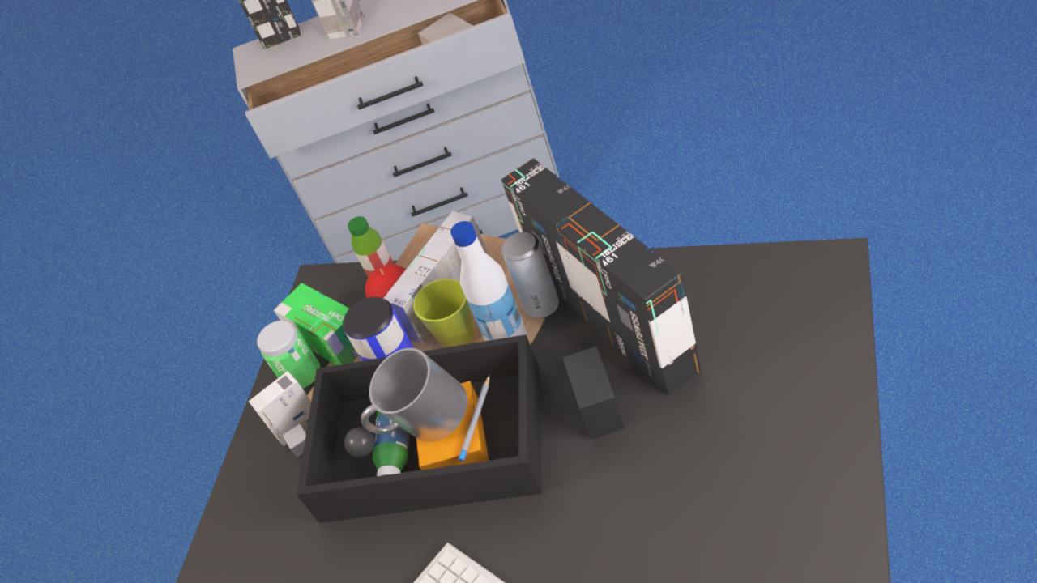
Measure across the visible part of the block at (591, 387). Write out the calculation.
Real span: about 11.1 cm
Edges: (580, 351), (607, 433)
Span in the image = sqrt((607 - 580)^2 + (433 - 351)^2) = 86 px
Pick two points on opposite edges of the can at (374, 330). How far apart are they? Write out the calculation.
Real span: about 7.0 cm
Edges: (352, 342), (398, 318)
Span in the image = sqrt((398 - 352)^2 + (342 - 318)^2) = 52 px
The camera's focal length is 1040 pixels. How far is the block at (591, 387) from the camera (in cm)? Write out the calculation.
Depth = focal length * real span / span in the image = 1040 * 11.1 / 86 = 134.2 cm
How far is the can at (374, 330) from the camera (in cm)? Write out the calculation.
Depth = focal length * real span / span in the image = 1040 * 7.0 / 52 = 140.0 cm
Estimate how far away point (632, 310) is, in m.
1.277
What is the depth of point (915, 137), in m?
2.707
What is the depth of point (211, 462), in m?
2.579
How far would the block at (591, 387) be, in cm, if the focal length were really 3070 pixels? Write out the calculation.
Depth = focal length * real span / span in the image = 3070 * 11.1 / 86 = 396.2 cm
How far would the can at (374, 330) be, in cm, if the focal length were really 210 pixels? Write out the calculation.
Depth = focal length * real span / span in the image = 210 * 7.0 / 52 = 28.3 cm
